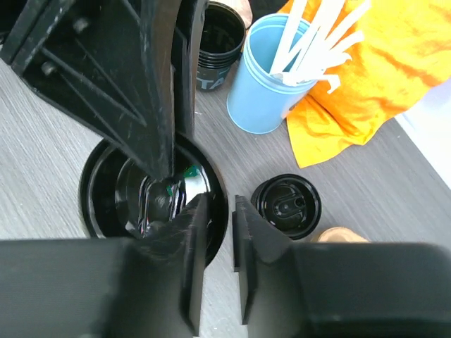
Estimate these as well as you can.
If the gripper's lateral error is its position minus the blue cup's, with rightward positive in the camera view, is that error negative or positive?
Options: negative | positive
negative
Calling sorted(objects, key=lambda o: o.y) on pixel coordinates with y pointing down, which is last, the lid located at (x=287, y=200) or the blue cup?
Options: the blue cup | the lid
the lid
